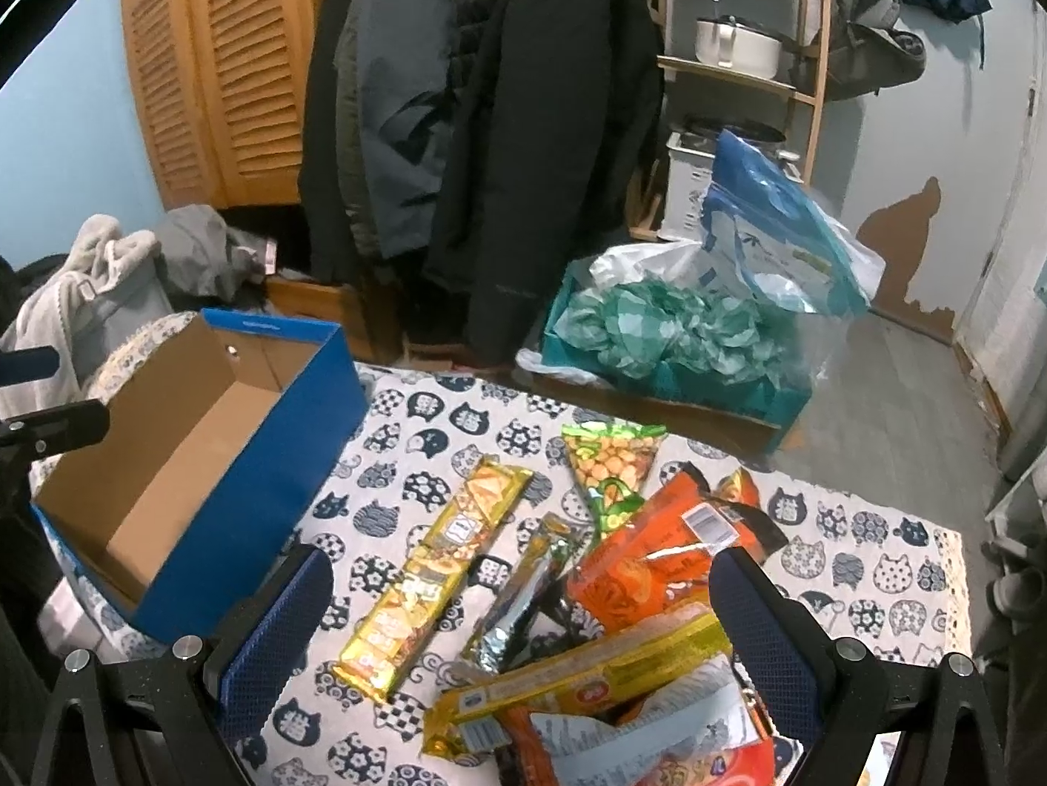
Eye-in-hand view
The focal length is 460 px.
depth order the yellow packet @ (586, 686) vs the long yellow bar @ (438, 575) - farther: The long yellow bar
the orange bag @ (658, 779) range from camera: 20 centimetres
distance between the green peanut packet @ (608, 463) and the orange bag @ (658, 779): 23 centimetres
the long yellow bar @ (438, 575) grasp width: 4 centimetres
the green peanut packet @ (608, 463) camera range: 34 centimetres
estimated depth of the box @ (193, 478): 40 centimetres
